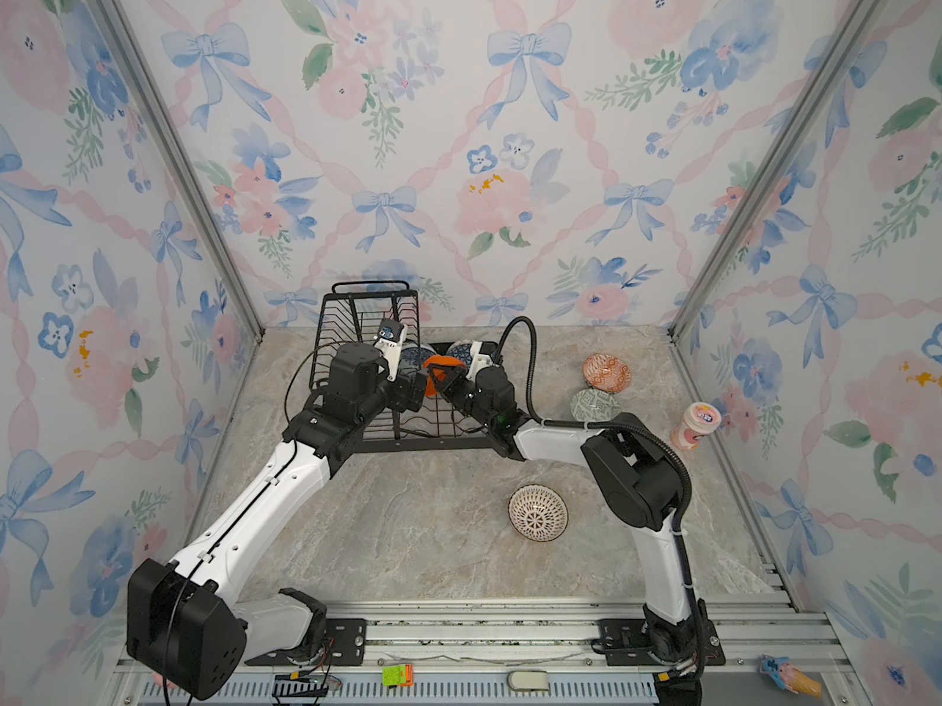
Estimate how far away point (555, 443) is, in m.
0.667
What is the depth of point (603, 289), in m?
1.157
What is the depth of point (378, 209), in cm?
98.9
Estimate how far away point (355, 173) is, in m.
0.931
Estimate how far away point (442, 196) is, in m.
0.968
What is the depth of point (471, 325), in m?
1.247
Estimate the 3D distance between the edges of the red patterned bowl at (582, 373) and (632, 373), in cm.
11.5
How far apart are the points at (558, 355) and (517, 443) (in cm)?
49.2
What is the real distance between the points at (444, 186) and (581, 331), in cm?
55.4
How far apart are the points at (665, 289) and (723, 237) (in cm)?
17.6
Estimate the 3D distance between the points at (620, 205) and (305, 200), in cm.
70.0
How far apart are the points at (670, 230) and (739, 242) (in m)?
0.151
